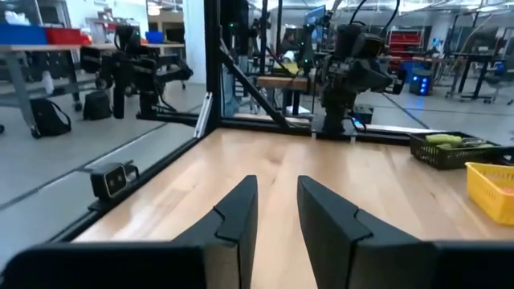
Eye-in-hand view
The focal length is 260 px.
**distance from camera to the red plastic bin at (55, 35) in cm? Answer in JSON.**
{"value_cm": 302.9}

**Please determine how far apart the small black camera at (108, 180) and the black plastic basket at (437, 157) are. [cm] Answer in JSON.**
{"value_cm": 65.3}

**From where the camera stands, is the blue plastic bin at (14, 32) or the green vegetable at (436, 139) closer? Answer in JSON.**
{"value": "green vegetable"}

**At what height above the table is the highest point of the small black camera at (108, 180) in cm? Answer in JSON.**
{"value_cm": 5.9}

